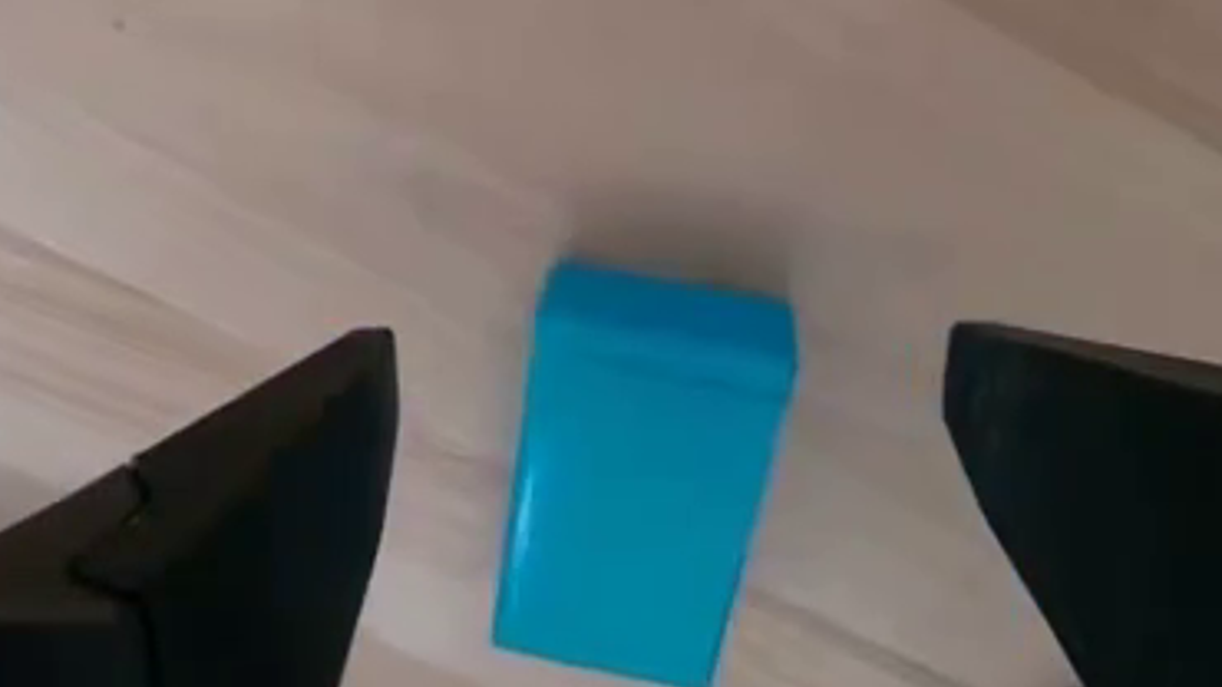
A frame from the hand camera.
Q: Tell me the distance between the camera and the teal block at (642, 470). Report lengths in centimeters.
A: ~14.7 cm
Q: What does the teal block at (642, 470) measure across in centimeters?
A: ~3.4 cm
